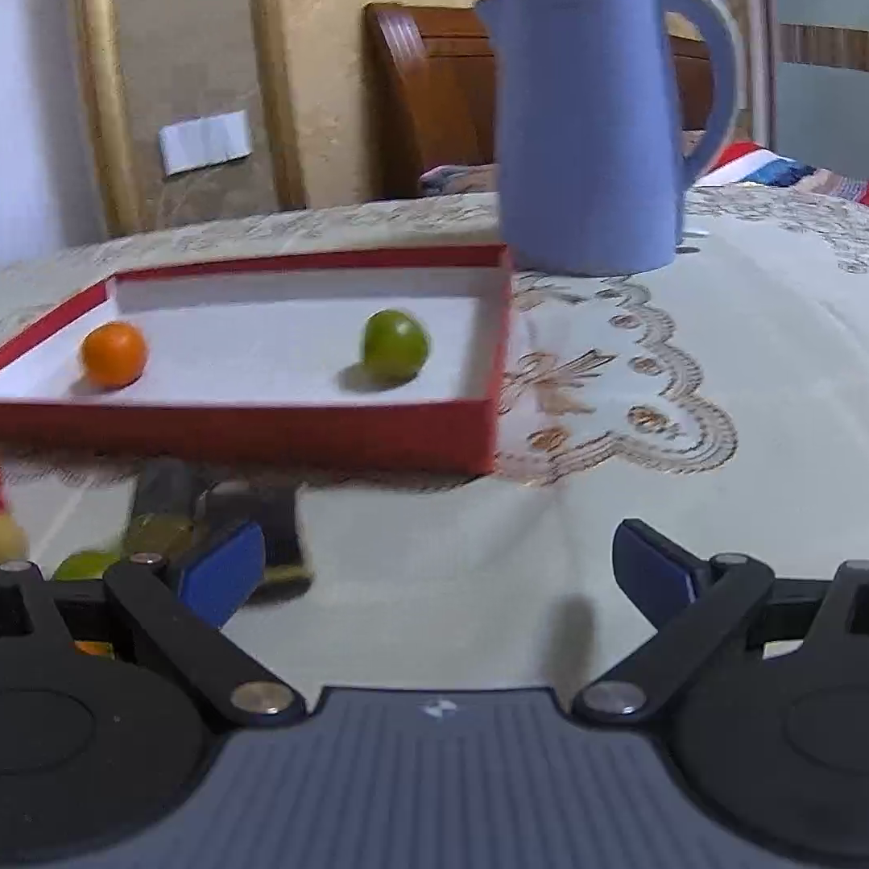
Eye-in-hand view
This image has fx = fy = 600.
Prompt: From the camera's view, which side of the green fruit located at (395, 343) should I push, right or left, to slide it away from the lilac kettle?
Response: right

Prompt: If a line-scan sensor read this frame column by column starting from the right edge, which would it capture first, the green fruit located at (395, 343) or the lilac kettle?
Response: the lilac kettle

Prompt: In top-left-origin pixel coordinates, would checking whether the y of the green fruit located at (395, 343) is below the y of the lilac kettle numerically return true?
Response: no

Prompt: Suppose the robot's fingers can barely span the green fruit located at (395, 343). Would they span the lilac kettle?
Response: no

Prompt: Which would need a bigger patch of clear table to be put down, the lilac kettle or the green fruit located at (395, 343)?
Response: the lilac kettle

